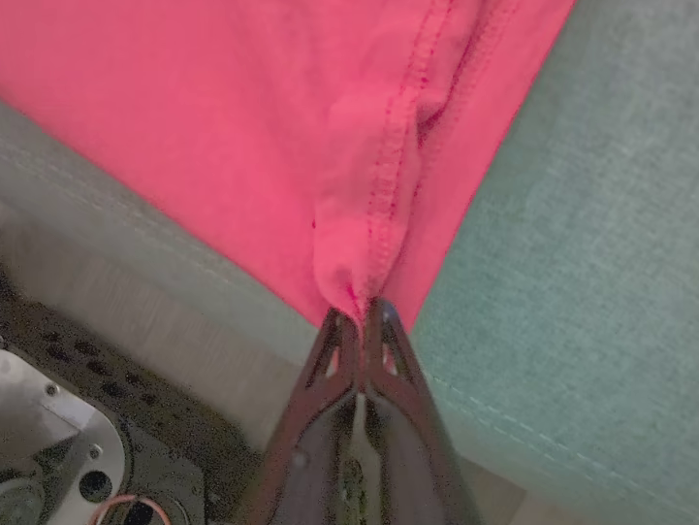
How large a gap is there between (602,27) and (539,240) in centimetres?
7.0

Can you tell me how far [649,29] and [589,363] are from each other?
0.108m

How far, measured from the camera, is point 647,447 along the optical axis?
0.503 ft

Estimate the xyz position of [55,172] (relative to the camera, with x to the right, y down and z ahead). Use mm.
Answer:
(-125, -38, 205)

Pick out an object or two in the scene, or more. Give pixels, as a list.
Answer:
- red hem [372, 176]

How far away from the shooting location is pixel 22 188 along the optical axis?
0.214m

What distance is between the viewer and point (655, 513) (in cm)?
15.4

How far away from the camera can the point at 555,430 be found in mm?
160

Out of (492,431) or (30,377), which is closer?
(492,431)

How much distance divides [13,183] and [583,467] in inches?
10.24

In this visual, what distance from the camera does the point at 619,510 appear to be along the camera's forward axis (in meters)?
0.158

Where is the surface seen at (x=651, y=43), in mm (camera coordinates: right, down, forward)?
(95, -69, 149)

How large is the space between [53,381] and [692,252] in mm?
426

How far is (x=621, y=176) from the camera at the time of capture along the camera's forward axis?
15.1 centimetres

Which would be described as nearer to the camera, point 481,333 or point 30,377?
point 481,333

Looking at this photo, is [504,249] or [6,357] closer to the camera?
[504,249]

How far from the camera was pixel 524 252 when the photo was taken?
6.21 inches

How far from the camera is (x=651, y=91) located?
0.488ft
